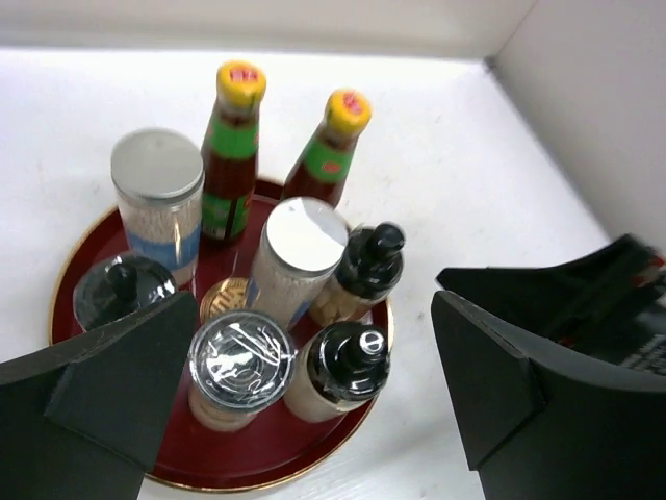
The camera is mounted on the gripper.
Looking through the camera, the surface at (387, 364) is about 11.2 inches away.
Looking through the camera, the surface at (449, 218) is about 21.2 inches away.
Of the surface at (149, 423) and the surface at (536, 105), the one sitting further away is the surface at (536, 105).
Going straight from the surface at (536, 105) to the surface at (387, 364) covers 26.4 inches.
